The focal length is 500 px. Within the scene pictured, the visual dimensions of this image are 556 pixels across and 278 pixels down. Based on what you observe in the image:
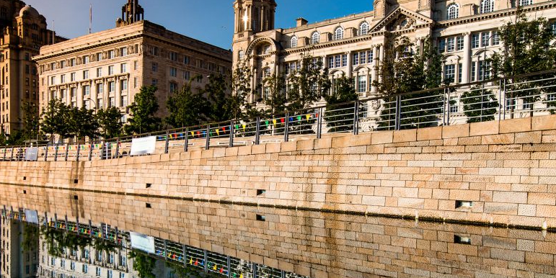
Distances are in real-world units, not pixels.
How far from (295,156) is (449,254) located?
30.4ft

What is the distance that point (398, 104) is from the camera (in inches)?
596

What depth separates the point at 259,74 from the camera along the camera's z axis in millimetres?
74926

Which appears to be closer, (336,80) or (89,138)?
(336,80)

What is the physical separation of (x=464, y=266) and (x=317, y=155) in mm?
9328

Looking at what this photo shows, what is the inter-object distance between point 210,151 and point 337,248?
41.1ft

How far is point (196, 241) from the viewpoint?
34.9 feet

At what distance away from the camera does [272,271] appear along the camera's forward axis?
24.9ft

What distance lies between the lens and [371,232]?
11.7 meters

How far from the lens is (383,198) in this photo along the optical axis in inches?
587

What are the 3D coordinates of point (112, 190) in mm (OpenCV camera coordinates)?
(-9604, 3003, 28306)

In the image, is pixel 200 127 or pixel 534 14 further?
pixel 534 14

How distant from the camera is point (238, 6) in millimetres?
79473

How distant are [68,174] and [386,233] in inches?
1075

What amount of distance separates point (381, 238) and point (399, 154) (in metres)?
4.39

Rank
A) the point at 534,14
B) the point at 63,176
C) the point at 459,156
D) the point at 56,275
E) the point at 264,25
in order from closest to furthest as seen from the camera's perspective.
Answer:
the point at 56,275 < the point at 459,156 < the point at 63,176 < the point at 534,14 < the point at 264,25

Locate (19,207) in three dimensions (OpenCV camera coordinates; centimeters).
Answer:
(-1100, 289, 2042)

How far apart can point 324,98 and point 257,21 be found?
37.0m

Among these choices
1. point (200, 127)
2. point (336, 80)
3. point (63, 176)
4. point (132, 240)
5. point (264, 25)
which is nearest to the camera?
point (132, 240)

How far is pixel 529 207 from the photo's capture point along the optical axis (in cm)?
1195

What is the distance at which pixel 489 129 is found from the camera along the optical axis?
12901 millimetres

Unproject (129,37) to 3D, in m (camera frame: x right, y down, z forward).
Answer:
(-23.23, -15.67, 78.59)
